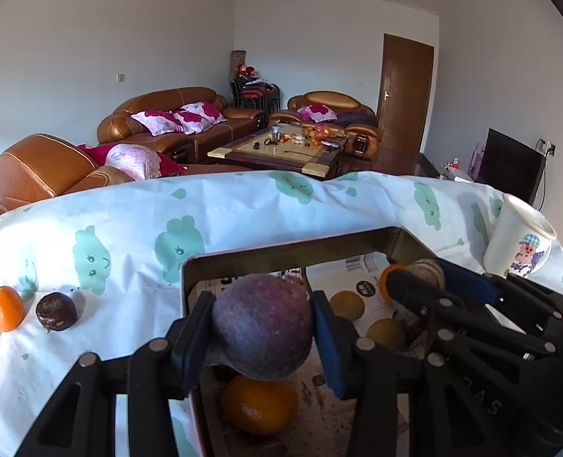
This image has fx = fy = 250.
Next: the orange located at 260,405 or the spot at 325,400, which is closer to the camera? the orange located at 260,405
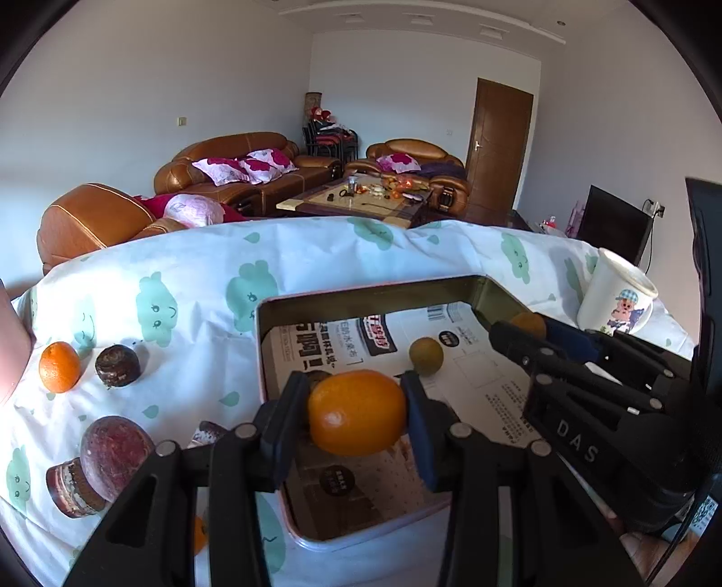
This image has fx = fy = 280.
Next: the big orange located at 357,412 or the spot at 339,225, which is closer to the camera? the big orange located at 357,412
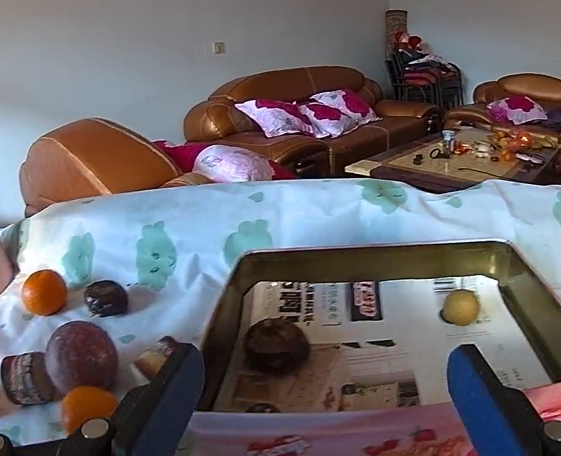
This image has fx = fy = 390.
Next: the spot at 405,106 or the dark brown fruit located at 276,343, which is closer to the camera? the dark brown fruit located at 276,343
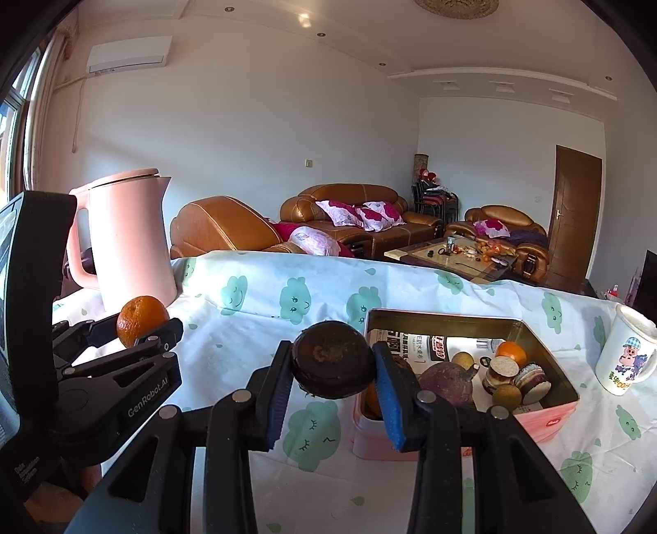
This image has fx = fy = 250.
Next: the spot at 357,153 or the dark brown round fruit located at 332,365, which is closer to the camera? the dark brown round fruit located at 332,365
